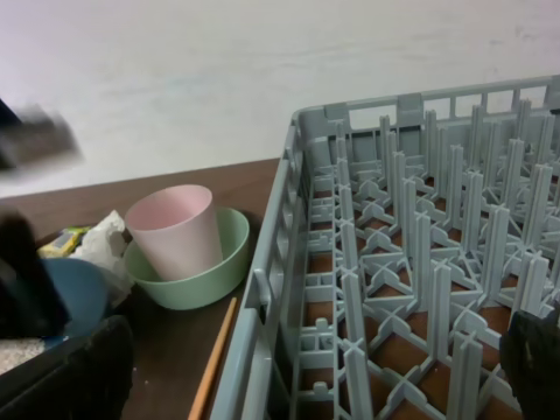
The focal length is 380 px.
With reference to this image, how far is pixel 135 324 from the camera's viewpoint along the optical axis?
351 millimetres

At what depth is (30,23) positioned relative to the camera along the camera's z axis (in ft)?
1.814

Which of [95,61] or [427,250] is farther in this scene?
[95,61]

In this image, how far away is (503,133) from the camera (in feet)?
1.444

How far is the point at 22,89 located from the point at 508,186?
26.77 inches

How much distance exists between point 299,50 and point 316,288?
1.203 ft

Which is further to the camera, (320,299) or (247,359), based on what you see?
(320,299)

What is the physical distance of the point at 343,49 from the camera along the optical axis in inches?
21.06

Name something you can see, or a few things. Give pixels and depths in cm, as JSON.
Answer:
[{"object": "green bowl", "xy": [194, 286], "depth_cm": 32.1}, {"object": "pink cup", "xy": [175, 228], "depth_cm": 30.5}]

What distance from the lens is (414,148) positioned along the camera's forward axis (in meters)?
0.498

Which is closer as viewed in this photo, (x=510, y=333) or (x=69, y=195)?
(x=510, y=333)

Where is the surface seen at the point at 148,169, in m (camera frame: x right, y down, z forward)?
(-0.219, -0.068, 0.656)

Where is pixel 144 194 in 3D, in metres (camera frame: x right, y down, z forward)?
(-0.208, -0.024, 0.603)

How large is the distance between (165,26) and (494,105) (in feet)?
1.504

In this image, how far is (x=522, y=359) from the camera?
0.274 feet

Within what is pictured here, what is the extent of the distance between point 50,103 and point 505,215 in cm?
64.5

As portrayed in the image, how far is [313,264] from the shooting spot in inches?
14.43

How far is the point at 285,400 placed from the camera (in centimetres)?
22.2
